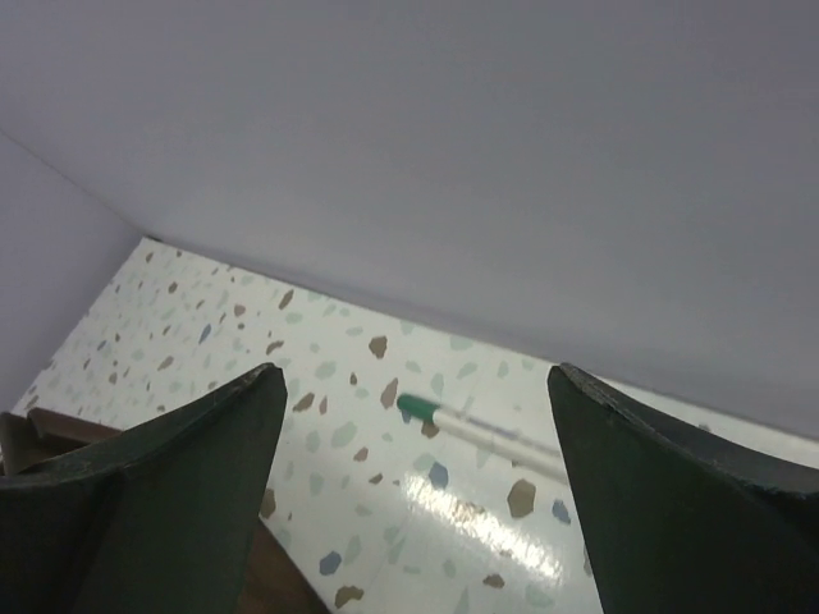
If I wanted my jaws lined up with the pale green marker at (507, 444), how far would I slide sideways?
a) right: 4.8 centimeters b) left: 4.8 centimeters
a
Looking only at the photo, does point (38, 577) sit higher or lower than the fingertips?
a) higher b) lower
b
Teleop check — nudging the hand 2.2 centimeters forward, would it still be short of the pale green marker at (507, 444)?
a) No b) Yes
b
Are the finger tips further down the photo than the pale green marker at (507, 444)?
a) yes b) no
b
